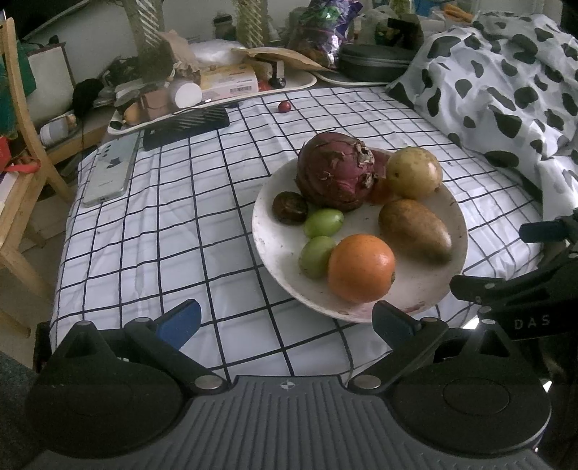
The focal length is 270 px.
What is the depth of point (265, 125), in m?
0.39
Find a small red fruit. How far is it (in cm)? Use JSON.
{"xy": [284, 106], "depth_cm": 41.0}
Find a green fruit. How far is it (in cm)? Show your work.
Location: (314, 258)
Endpoints: (308, 277), (322, 236)
Span in pixels = √((322 − 308)² + (277 − 236)²) = 43 px
Actual span ≈ 3.5 cm
Distance from the camera = focal length × actual span / span in pixels = 270 × 3.5 / 43 = 22.0 cm
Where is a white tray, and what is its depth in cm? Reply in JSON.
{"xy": [298, 78], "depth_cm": 49.2}
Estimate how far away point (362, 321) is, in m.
0.18
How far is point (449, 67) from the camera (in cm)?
37.9
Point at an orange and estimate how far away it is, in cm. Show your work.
Location: (362, 263)
Endpoints: (358, 303), (364, 233)
Span in pixels = √((364 − 358)² + (303 − 233)²) = 70 px
Actual span ≈ 5.0 cm
Distance from the camera = focal length × actual span / span in pixels = 270 × 5.0 / 70 = 19.3 cm
